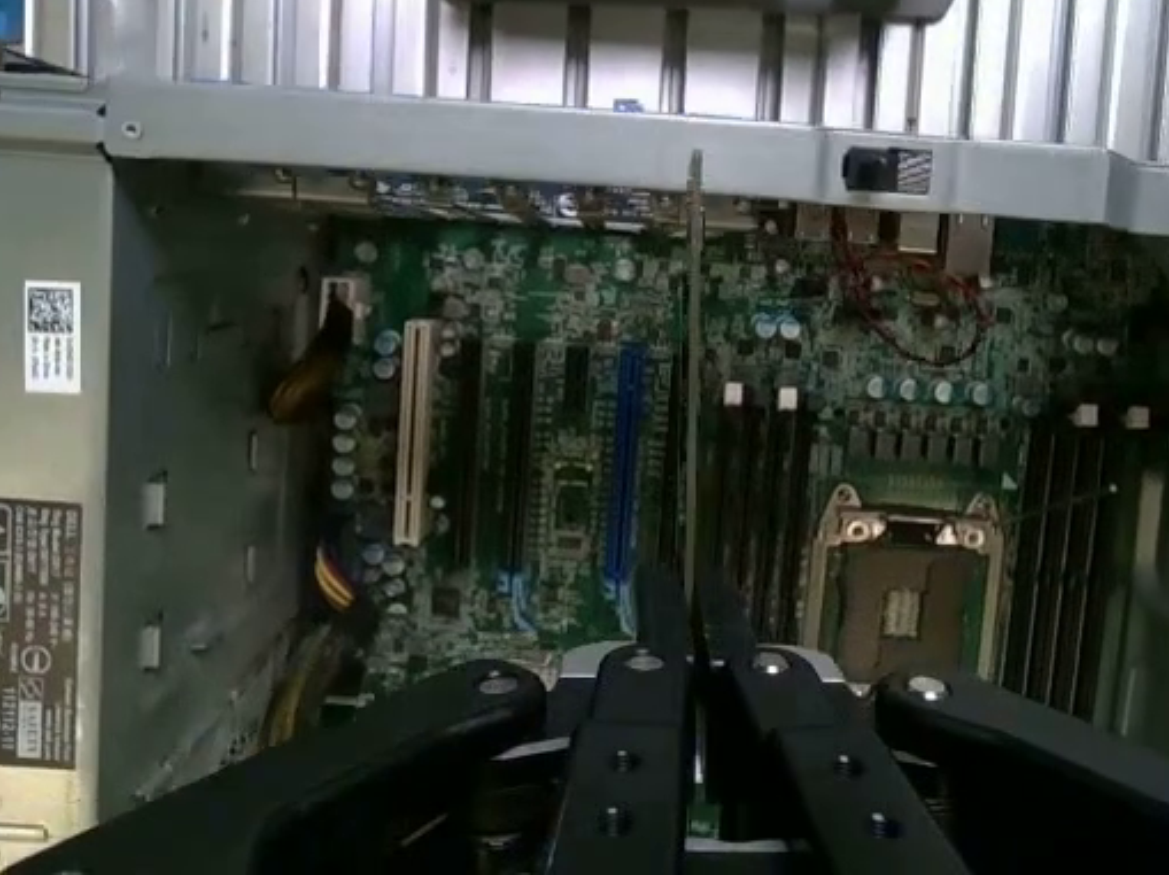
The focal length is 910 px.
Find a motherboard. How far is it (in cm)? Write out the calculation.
Pixel: (513, 455)
Edge pixels: (331, 457), (1027, 457)
Apparent span = 1027 - 331 = 696 px
Actual span: about 27.6 cm
Depth = focal length * actual span / apparent span = 910 * 27.6 / 696 = 36.1 cm
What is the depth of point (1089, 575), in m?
0.363
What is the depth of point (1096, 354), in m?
0.356
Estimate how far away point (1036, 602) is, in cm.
36.4
